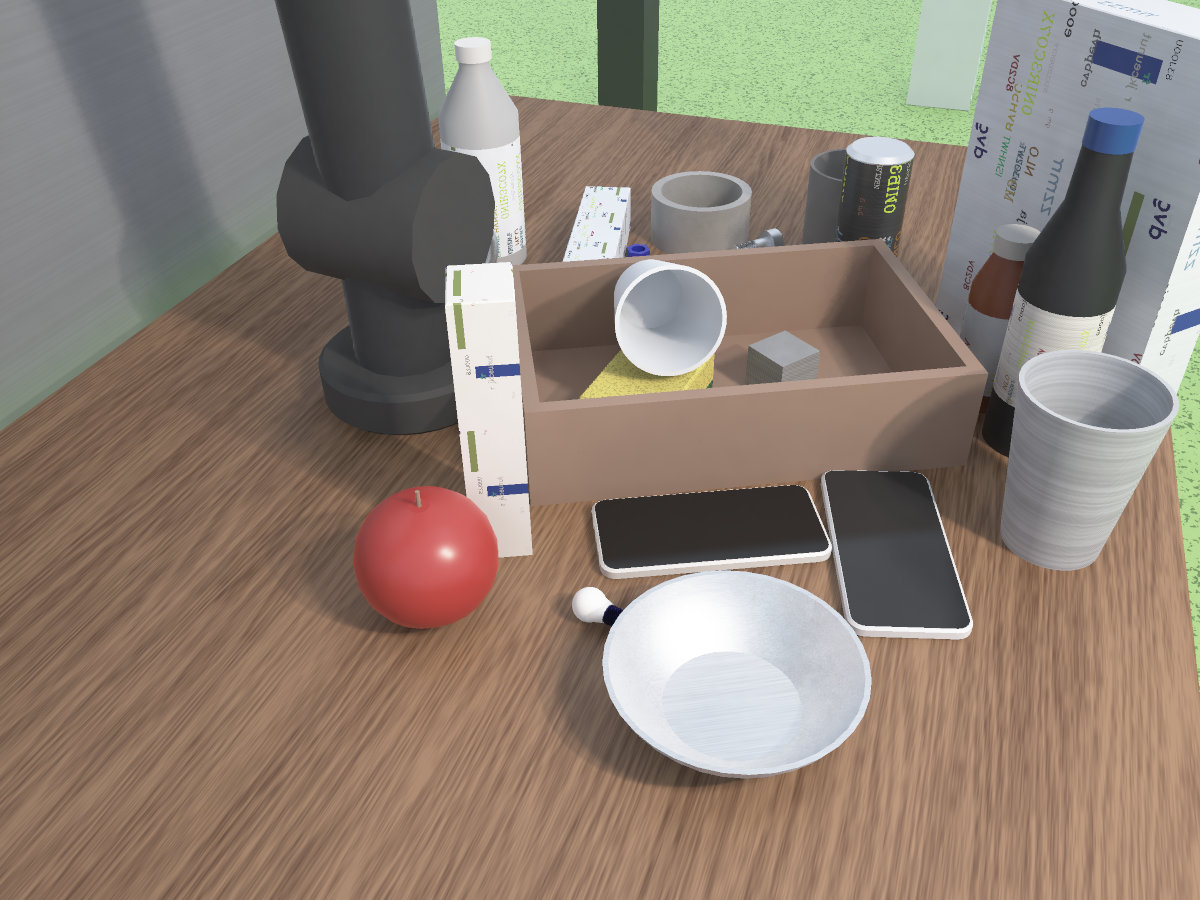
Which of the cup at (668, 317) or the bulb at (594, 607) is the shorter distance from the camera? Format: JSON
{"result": "bulb"}
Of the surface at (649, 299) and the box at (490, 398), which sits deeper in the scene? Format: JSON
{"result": "surface at (649, 299)"}
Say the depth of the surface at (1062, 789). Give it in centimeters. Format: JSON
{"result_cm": 51.9}
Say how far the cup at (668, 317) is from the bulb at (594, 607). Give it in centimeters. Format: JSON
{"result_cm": 28.6}
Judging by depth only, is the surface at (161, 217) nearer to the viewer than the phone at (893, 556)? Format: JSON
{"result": false}
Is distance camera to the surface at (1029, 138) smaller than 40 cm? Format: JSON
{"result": false}
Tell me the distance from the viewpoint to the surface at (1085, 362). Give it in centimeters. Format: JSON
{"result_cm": 63.3}
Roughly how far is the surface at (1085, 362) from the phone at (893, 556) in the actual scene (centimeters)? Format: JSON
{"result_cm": 16.2}
